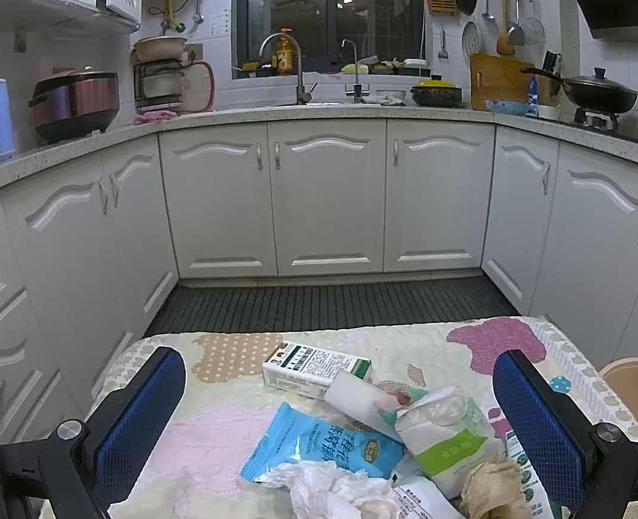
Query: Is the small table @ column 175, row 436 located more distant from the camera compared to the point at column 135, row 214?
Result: no
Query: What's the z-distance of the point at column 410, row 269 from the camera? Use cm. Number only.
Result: 161.6
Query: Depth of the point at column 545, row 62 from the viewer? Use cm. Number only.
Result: 132.0
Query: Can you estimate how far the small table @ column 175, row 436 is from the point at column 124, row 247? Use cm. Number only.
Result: 96.8
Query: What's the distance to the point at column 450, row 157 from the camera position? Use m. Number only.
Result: 1.410
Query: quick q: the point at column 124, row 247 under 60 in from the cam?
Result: yes
